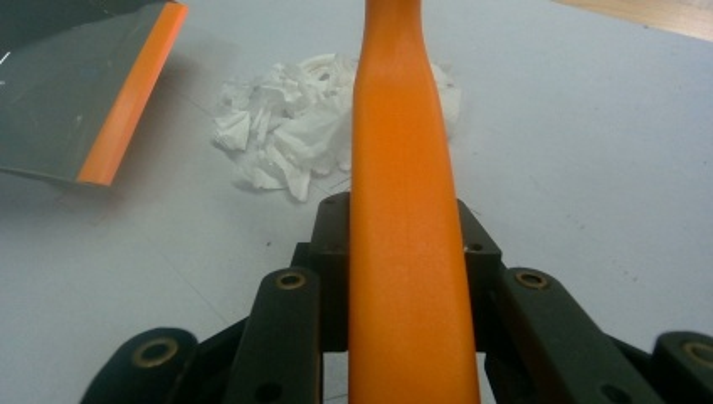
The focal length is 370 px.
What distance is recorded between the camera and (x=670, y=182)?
21.7 centimetres

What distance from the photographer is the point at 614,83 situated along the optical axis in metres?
0.272

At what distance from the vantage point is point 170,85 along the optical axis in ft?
1.009

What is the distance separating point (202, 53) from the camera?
333 mm

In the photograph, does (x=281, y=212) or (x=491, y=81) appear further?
(x=491, y=81)

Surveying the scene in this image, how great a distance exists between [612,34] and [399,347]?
36.3cm

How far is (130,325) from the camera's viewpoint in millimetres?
188

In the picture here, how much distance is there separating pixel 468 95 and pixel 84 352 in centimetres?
28.6

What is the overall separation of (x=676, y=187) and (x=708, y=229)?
0.029 metres

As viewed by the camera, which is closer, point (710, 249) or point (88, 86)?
point (710, 249)

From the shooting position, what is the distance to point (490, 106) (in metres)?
0.266

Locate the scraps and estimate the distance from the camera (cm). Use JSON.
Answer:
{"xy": [288, 137], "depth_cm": 23.0}

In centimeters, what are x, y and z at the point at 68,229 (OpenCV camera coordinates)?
(-18.0, 1.8, 22.6)

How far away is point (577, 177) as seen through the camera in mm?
223

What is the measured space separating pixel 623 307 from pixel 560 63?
7.88 inches

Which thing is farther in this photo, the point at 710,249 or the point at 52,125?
the point at 52,125

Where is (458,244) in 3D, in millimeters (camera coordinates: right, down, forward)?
(21, 9, 76)

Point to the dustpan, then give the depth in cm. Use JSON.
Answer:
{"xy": [74, 93], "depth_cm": 23.2}

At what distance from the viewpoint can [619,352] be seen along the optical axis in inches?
2.10
